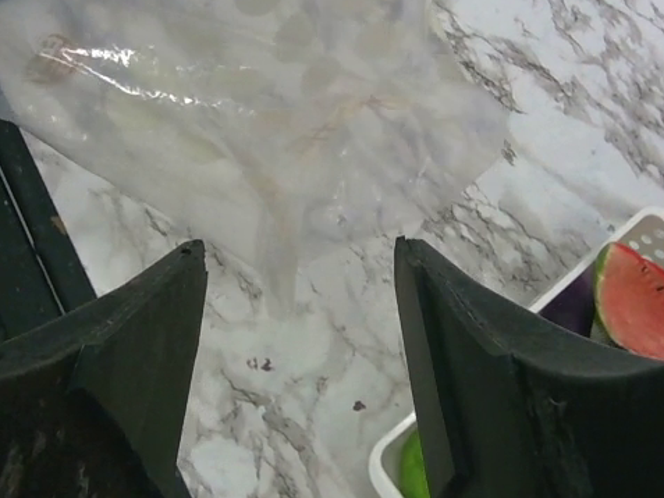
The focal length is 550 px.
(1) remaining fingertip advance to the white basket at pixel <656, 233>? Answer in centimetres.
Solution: 15.7
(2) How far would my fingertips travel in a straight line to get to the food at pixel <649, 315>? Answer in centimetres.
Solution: 33.4
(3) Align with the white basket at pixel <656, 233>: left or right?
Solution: right
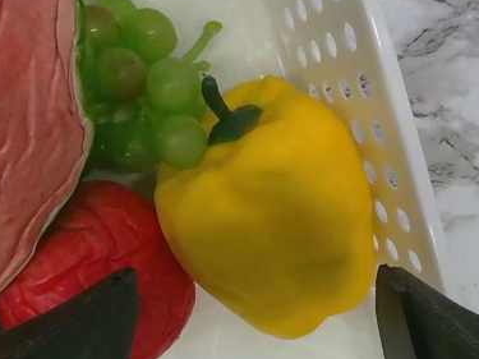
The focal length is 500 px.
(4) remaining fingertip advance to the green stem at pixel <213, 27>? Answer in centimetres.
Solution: 10.3
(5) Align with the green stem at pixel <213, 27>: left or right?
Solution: left
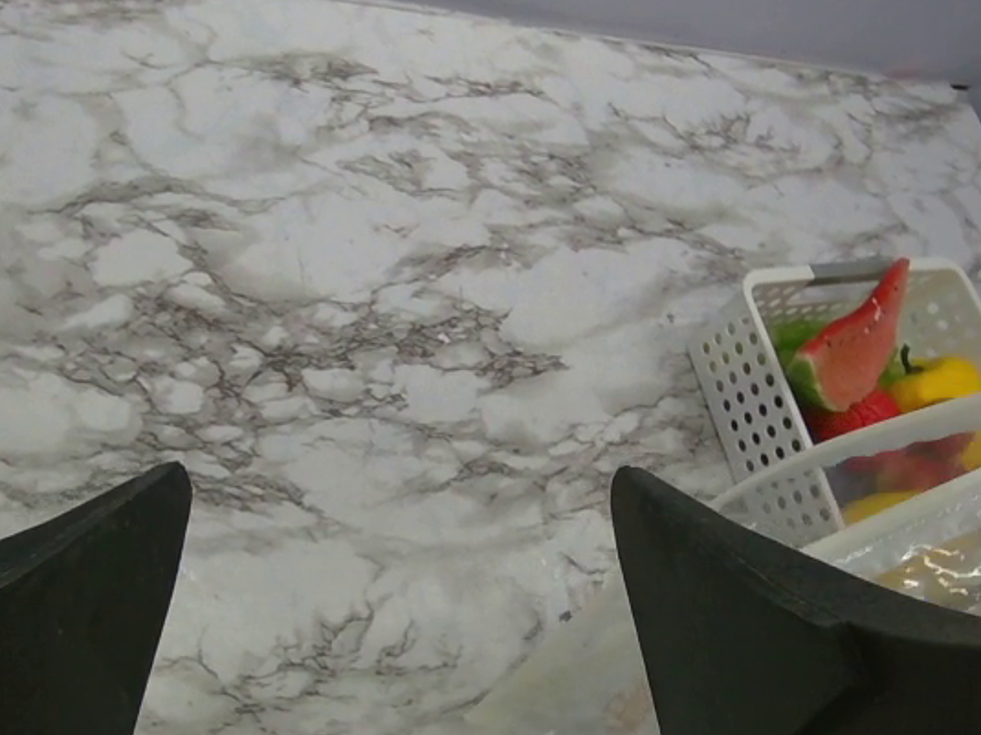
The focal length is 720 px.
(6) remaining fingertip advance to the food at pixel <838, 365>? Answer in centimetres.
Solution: 21.9
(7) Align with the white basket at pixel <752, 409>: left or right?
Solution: right
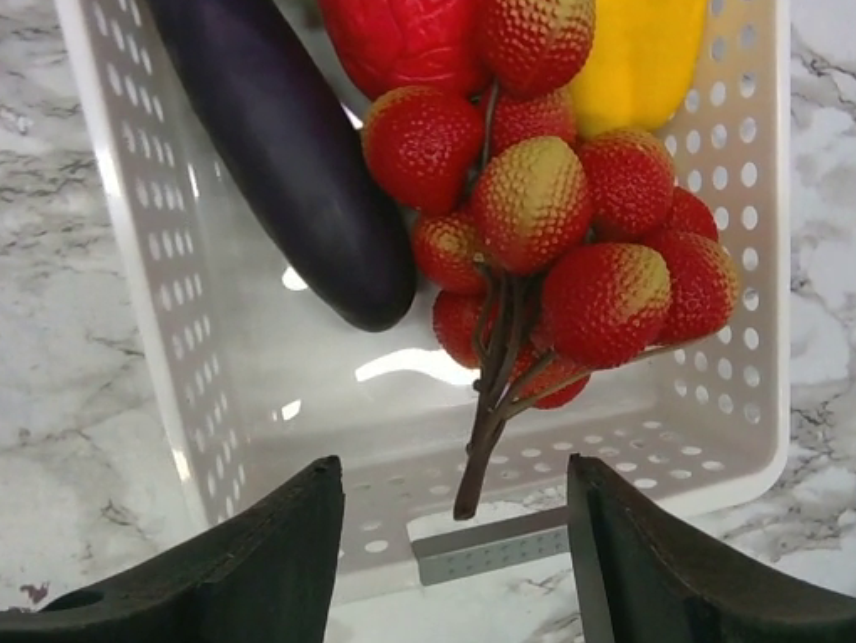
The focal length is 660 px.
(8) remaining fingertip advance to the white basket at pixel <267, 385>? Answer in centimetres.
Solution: 9.5
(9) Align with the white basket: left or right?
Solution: left
